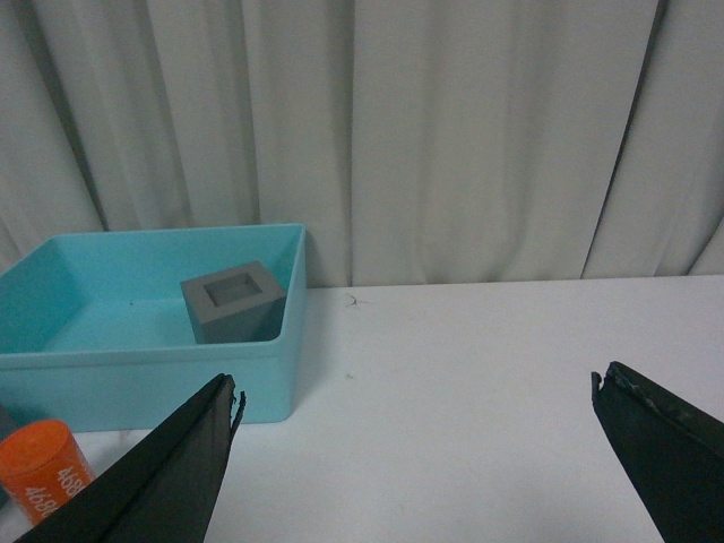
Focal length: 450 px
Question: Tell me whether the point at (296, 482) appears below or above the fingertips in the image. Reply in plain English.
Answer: In the image, the point at (296, 482) is below the fingertips.

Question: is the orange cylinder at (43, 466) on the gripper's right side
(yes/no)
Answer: No.

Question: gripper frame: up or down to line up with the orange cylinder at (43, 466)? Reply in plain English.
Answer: To aim directly at the orange cylinder at (43, 466), the end effector must shift, in its own frame, down.

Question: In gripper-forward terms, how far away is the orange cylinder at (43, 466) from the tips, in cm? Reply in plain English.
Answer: Depth-wise, along the approach, the orange cylinder at (43, 466) lies in front of the fingers by 11.9 centimetres.

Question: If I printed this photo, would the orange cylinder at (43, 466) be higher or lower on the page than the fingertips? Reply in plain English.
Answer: The orange cylinder at (43, 466) is lower in the photo.

